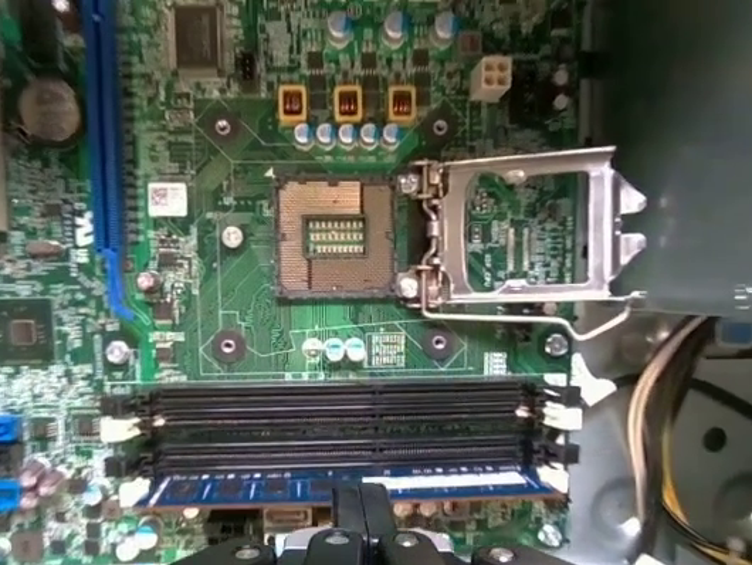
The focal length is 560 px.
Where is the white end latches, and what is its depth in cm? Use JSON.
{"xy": [556, 406], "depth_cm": 19.2}
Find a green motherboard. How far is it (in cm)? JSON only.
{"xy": [231, 283], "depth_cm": 19.8}
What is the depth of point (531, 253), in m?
0.201
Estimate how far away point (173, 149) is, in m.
0.192
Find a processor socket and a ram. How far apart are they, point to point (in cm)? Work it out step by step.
Processor socket: pixel (332, 234), depth ≈ 19.6 cm
Ram: pixel (460, 483), depth ≈ 18.4 cm
Gap across the image ≈ 9.4 cm
Depth gap = 19.6 - 18.4 = 1.2 cm
Straight-line distance = √(gap across the image² + depth gap²) = √(9.4² + 1.2²) = 9.5 cm
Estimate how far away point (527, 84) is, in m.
0.193
